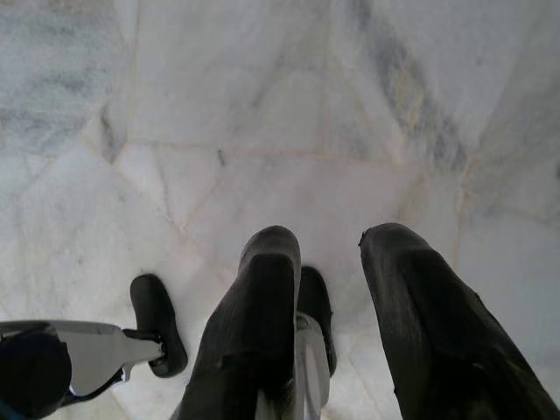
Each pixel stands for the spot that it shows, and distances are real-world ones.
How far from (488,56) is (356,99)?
0.236 meters

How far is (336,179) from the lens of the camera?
628 mm

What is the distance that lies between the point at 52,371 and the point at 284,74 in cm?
56.2

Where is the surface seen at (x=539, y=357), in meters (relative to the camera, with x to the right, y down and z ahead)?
(0.428, 0.248, 0.573)

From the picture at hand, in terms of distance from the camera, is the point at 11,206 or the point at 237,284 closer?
the point at 237,284

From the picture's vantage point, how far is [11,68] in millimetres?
745

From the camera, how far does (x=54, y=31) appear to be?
730 mm

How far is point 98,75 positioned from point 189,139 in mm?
243

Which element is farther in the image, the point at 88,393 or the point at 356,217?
the point at 356,217

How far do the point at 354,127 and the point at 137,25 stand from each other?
0.482m

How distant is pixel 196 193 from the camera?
67.0cm

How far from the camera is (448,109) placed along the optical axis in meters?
0.606

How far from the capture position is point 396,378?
0.249 ft

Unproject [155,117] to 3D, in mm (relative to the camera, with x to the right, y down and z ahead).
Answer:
(-247, -177, 687)

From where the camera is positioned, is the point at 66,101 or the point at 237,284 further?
the point at 66,101

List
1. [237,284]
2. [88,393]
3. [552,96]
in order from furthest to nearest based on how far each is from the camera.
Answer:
[552,96]
[88,393]
[237,284]

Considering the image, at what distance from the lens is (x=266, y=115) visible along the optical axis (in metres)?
0.652

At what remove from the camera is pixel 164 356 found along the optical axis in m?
0.633

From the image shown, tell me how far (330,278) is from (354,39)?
436 mm

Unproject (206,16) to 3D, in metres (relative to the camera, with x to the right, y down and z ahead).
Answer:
(-0.143, -0.373, 0.676)

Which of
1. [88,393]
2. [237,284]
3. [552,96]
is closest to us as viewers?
[237,284]

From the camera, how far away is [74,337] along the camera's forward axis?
15.09 inches

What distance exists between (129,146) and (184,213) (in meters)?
0.177
